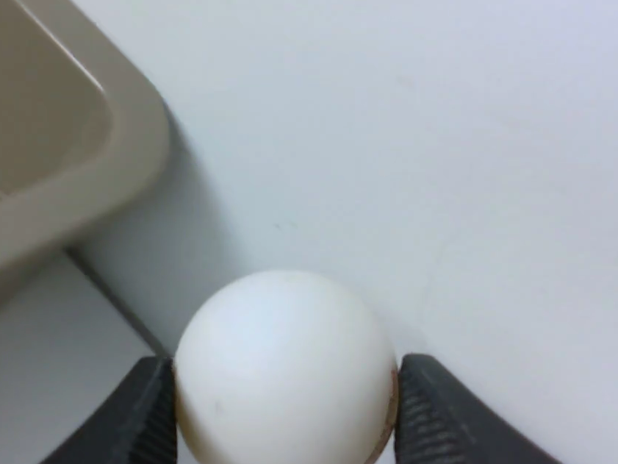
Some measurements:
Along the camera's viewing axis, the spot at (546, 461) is 8.4cm out.
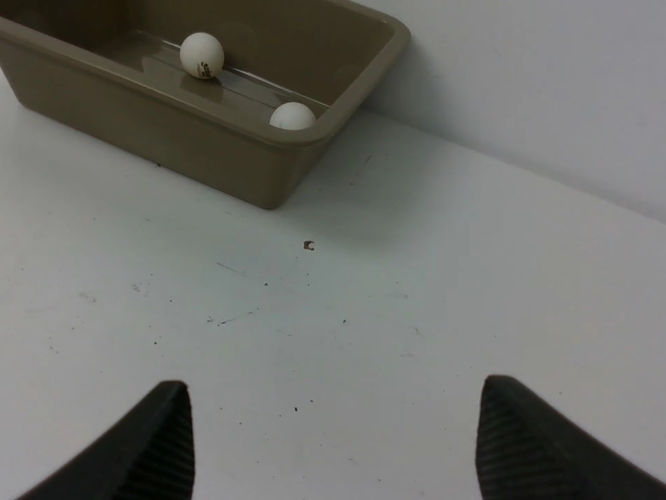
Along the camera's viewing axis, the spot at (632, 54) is 49.8cm out.
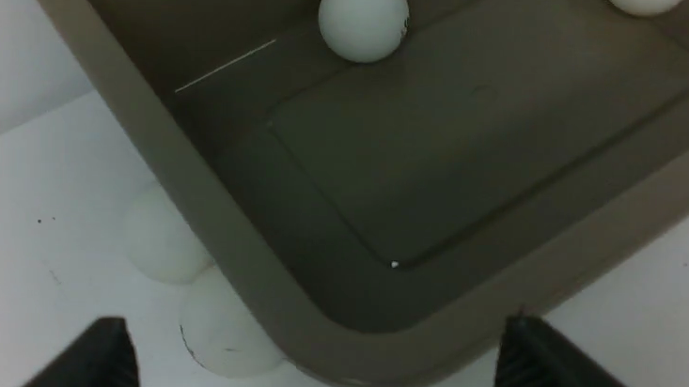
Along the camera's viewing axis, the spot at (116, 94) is 25.0cm out.
